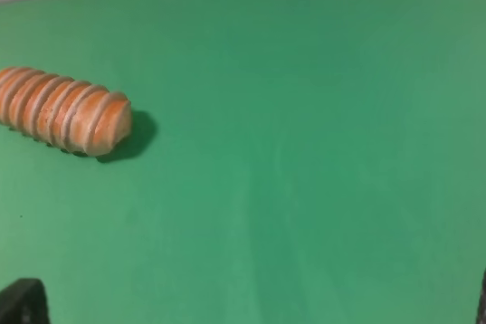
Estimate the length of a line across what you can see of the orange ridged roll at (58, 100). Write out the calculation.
Actual size ≈ 5.9 cm
Opposite edges: (46, 141), (66, 77)
Size in pixels = √((66 - 46)² + (141 - 77)²) = 67 px
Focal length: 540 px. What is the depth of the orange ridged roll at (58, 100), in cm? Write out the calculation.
Depth = focal length × actual size / size in pixels = 540 × 5.9 / 67 = 47.6 cm
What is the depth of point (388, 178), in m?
0.42
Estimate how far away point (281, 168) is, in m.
0.44
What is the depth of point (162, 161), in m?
0.46
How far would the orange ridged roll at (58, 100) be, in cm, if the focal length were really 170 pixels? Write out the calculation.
Depth = focal length × actual size / size in pixels = 170 × 5.9 / 67 = 15.0 cm
